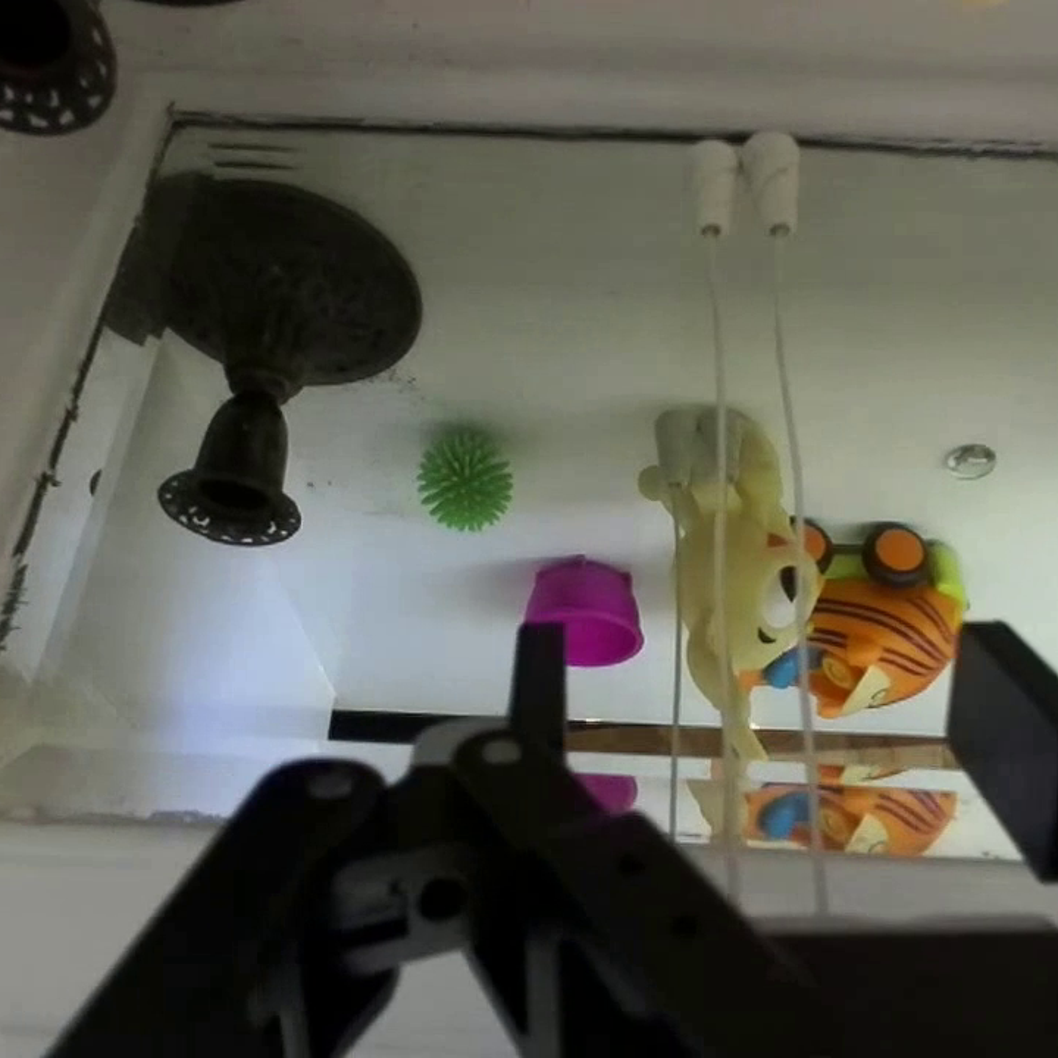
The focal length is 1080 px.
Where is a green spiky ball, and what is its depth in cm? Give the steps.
Position in the image: (463, 478)
Edge pixels: (464, 420), (464, 531)
Span in pixels = 531 - 420 = 111 px
Physical span ≈ 4.3 cm
Depth = focal length · physical span / span in pixels = 1080 · 4.3 / 111 = 41.8 cm
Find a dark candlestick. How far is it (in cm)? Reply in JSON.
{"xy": [299, 279], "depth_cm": 33.8}
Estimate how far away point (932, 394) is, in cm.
38.6
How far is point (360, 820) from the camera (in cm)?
10.9
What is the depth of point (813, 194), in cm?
31.1
